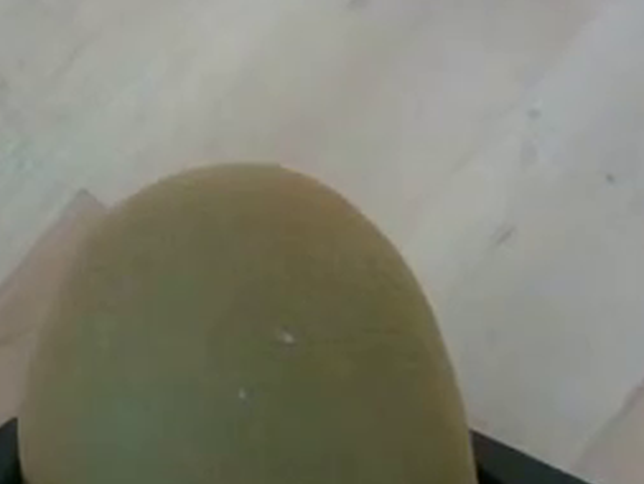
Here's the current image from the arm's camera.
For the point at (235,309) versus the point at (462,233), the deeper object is the point at (462,233).
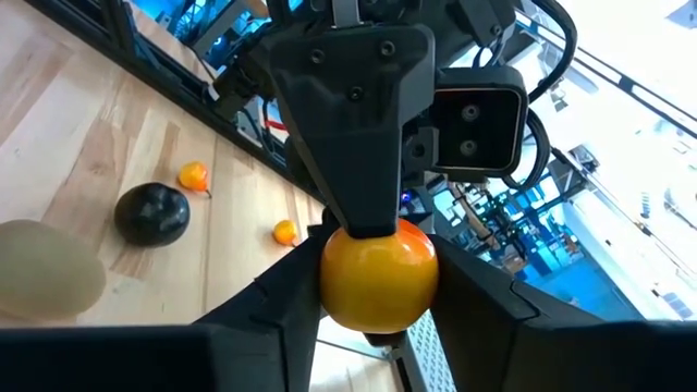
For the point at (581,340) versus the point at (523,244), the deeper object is the point at (523,244).
